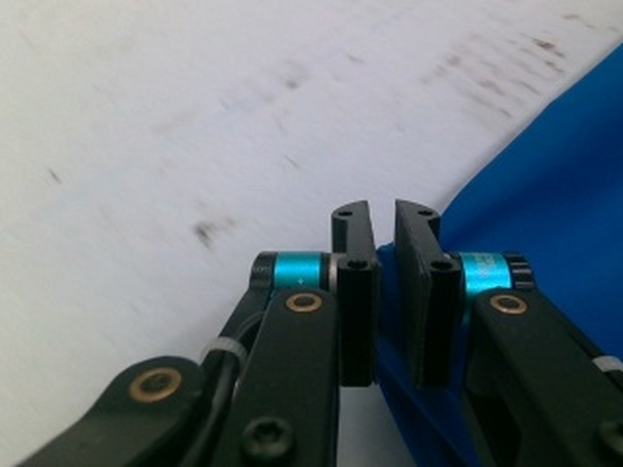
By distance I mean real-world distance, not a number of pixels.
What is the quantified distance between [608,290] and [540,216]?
0.029m

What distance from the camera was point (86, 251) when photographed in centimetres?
14.0

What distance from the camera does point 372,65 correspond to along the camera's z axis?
186mm

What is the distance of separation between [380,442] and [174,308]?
7.1 cm

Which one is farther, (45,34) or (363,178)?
(45,34)

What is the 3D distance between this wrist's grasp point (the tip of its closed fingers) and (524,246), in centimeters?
4.8

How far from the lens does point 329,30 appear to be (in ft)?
0.647

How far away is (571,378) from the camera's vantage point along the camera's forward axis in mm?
53

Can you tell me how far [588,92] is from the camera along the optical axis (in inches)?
6.23

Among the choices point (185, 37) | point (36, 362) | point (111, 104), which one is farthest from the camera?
point (185, 37)

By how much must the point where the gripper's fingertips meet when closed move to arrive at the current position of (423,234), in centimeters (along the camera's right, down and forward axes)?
(0.7, -0.2, -1.6)

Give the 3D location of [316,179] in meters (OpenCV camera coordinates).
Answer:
(0.002, -0.020, 0.155)

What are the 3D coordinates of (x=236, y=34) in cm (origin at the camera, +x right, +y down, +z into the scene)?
(-3.4, -9.0, 19.4)

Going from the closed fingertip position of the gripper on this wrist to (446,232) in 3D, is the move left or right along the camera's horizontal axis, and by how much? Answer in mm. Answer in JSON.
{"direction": "right", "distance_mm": 23}

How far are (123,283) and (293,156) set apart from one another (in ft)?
0.236

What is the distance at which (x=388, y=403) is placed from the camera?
0.326ft

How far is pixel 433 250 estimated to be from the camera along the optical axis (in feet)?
0.288

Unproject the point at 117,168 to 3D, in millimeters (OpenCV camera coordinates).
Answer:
(-69, -23, 157)

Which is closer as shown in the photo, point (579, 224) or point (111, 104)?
point (579, 224)

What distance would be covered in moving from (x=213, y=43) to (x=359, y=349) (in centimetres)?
15.9

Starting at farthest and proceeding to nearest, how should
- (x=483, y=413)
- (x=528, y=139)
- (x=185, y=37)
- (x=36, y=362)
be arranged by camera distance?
(x=185, y=37) > (x=528, y=139) > (x=36, y=362) > (x=483, y=413)

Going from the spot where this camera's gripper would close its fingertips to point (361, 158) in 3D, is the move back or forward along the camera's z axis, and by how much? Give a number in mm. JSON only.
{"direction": "forward", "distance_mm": 50}

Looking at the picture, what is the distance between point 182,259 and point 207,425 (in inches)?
3.42

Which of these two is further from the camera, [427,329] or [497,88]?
[497,88]

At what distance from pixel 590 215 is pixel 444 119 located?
0.220 feet

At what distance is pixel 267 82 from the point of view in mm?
179

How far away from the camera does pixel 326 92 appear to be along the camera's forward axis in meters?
0.177
